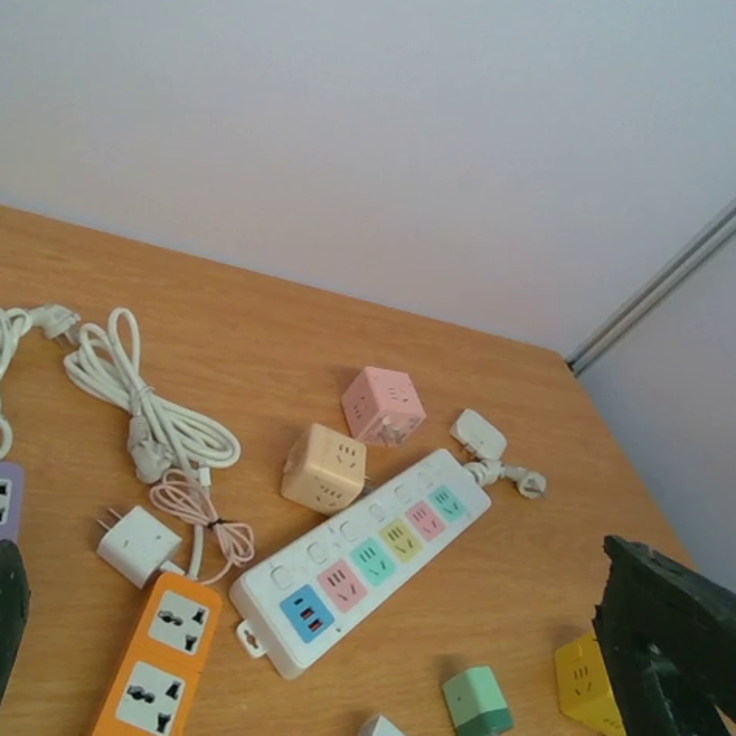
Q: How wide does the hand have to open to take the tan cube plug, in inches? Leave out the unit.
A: 2.8
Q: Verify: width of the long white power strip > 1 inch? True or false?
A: true
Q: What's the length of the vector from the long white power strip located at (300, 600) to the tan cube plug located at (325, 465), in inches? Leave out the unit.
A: 4.5
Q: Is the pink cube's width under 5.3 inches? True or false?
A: true
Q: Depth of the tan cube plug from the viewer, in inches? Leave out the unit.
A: 20.4
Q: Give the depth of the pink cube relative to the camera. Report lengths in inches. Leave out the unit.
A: 23.9
